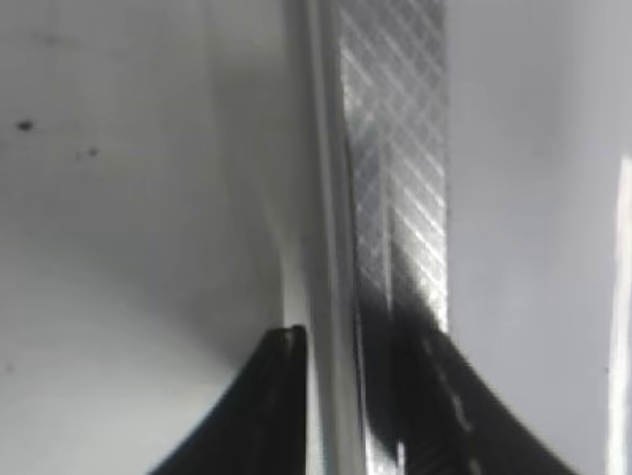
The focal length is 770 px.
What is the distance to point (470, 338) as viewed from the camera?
13.2cm

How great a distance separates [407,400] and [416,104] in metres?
0.042

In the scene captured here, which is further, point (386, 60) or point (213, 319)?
point (213, 319)

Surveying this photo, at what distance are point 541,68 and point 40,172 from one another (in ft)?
0.248

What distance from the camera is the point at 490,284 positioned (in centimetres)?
12.8

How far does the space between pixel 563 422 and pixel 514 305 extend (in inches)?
1.17

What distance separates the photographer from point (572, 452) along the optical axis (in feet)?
0.495

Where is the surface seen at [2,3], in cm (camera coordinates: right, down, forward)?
(-4.2, -3.1, 10.4)

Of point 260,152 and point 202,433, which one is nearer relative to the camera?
point 202,433

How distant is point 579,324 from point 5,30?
10.3cm

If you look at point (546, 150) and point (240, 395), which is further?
point (546, 150)

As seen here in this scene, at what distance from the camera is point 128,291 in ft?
0.410

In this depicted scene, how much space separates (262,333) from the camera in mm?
128

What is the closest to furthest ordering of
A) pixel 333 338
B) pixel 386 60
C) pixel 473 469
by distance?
1. pixel 473 469
2. pixel 386 60
3. pixel 333 338

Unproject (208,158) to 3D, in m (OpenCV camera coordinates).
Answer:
(-0.015, -0.011, 0.112)

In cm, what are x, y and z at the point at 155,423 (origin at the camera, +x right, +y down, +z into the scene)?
(-2.7, 3.1, 13.6)

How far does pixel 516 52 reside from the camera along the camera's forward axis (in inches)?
4.41

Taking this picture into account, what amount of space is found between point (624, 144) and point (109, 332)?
0.088m

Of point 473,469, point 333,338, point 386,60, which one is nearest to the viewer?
point 473,469

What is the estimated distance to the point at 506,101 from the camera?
0.115 meters

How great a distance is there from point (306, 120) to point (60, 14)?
1.45 inches

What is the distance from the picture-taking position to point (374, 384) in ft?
0.381

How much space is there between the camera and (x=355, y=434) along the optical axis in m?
0.127
